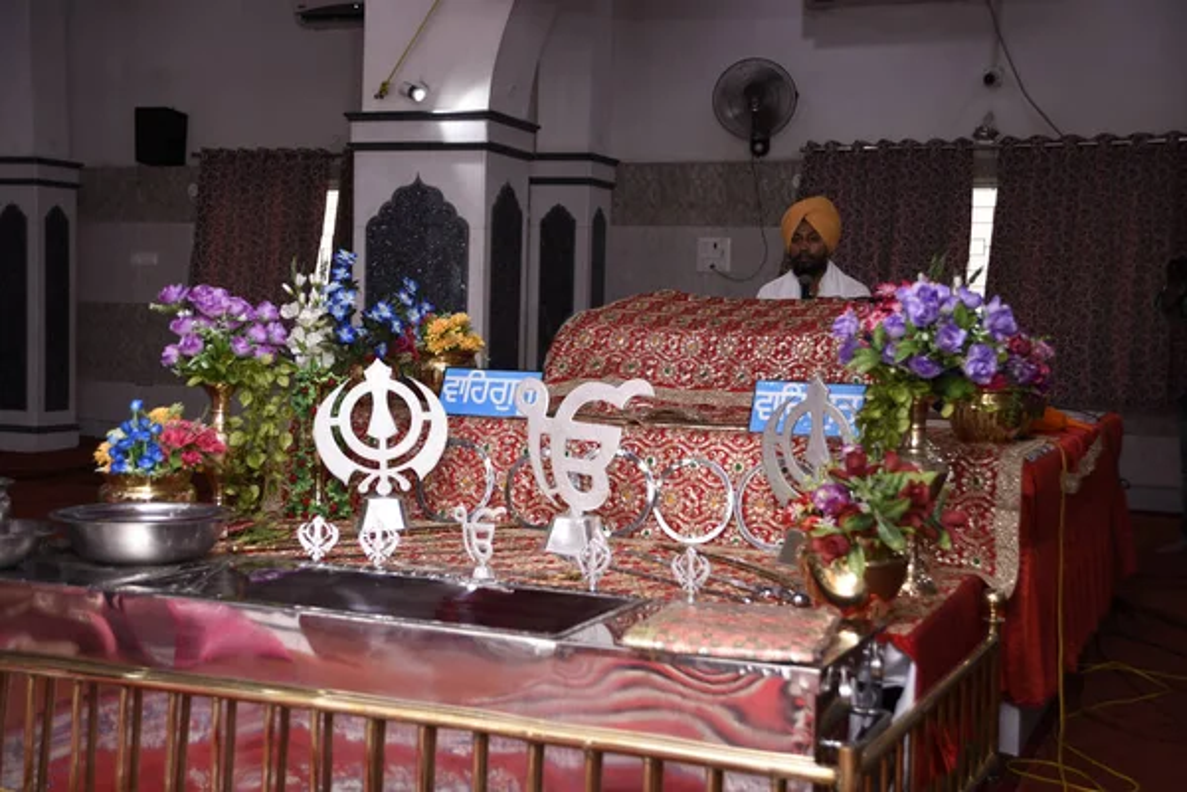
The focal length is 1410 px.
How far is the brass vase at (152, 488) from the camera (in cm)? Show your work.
Opposite edges: (100, 486), (195, 486)
Actual span ≈ 27.1 cm
Apparent span = 195 - 100 = 95 px
Depth = focal length · actual span / apparent span = 1410 · 27.1 / 95 = 402.2 cm
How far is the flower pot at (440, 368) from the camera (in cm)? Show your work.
Opposite edges: (428, 387), (476, 352)
Actual span ≈ 21.5 cm
Apparent span = √((476 - 428)² + (387 - 352)²) = 59 px
Depth = focal length · actual span / apparent span = 1410 · 21.5 / 59 = 513.8 cm
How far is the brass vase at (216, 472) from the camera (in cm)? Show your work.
Opposite edges: (217, 384), (223, 504)
Actual span ≈ 38.2 cm
Apparent span = √((223 - 217)² + (504 - 384)²) = 120 px
Depth = focal length · actual span / apparent span = 1410 · 38.2 / 120 = 448.9 cm
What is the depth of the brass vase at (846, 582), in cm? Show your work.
Opposite edges: (800, 565), (906, 571)
Actual span ≈ 22.7 cm
Apparent span = √((906 - 800)² + (571 - 565)²) = 106 px
Depth = focal length · actual span / apparent span = 1410 · 22.7 / 106 = 302.0 cm
